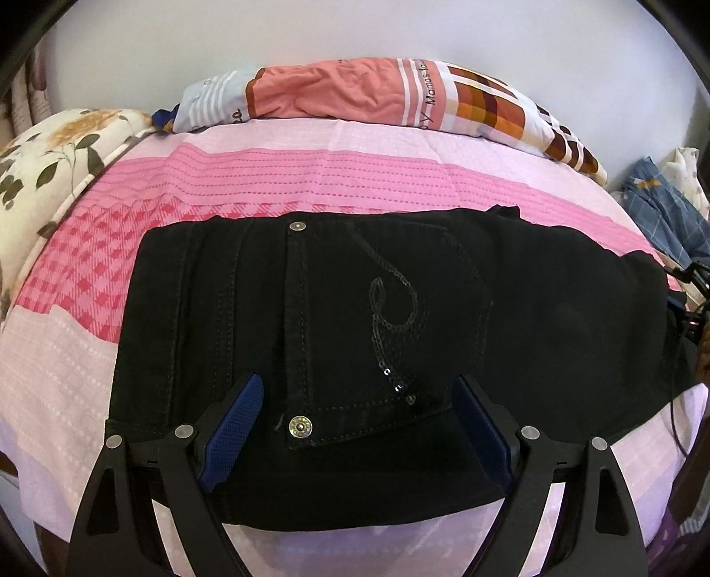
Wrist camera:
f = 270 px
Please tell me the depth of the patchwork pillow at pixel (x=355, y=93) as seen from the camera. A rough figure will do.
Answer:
about 38 cm
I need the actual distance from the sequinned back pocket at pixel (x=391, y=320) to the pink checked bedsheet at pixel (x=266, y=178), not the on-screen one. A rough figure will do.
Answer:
about 22 cm
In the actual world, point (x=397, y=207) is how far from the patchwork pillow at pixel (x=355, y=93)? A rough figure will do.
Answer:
about 30 cm
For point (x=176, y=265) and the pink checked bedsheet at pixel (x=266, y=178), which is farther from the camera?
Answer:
the pink checked bedsheet at pixel (x=266, y=178)
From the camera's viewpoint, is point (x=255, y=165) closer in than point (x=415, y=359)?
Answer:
no
